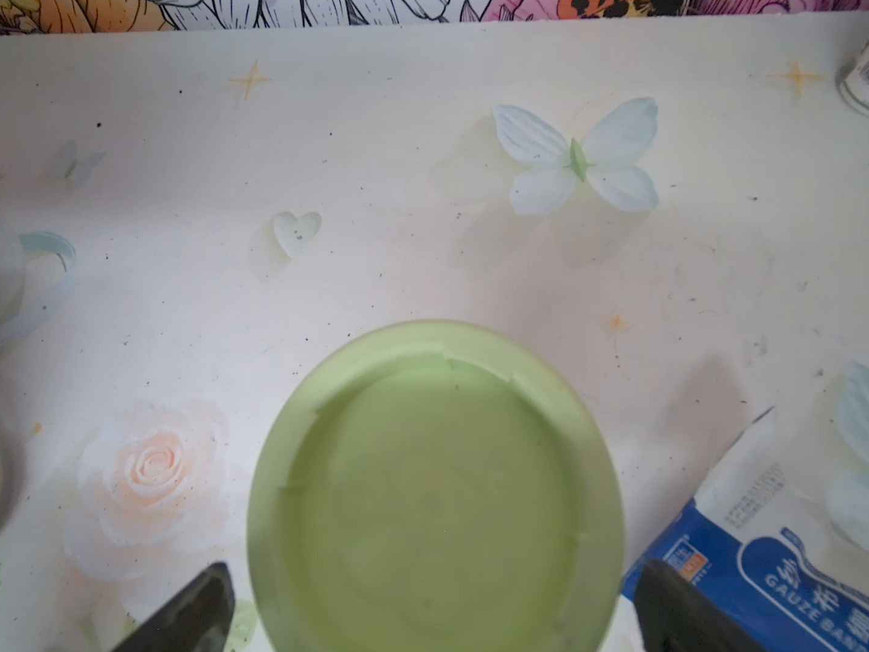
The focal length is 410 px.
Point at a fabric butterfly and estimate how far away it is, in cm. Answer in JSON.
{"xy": [596, 160], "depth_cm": 25.9}
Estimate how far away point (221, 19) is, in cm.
33.8
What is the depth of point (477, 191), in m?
0.263
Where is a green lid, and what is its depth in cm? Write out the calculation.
Position in the image: (434, 525)
Opposite edges: (249, 507), (621, 507)
Size in the image = 621 - 249 = 372 px
Actual size ≈ 8.0 cm
Depth = focal length · actual size / size in the image = 410 · 8.0 / 372 = 8.8 cm
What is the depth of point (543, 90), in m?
0.279
